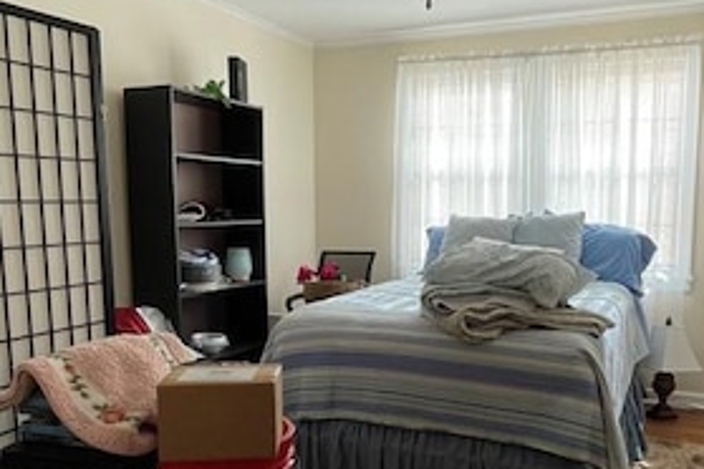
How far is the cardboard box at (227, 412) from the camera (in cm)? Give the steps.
Opposite edges: (156, 412), (284, 412)
Actual span ≈ 26.7 cm
Span in the image = 284 - 156 = 128 px
Focal length ≈ 650 px
Depth = focal length × actual span / span in the image = 650 × 26.7 / 128 = 135.6 cm
